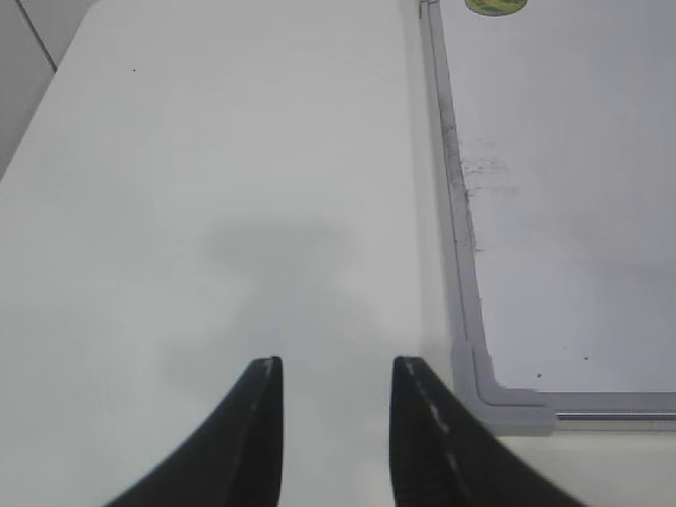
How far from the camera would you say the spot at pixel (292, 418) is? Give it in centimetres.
32.0 centimetres or so.

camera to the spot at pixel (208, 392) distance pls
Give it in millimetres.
Roughly 333 millimetres.

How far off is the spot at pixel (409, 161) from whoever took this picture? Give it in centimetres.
It's roughly 43.9 centimetres from the lens.

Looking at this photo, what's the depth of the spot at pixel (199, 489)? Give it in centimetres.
The camera is 7.2 centimetres from the spot at pixel (199, 489).

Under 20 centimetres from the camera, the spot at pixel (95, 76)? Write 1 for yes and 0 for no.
0

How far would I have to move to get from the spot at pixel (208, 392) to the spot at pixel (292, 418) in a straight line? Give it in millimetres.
Just about 52 millimetres.

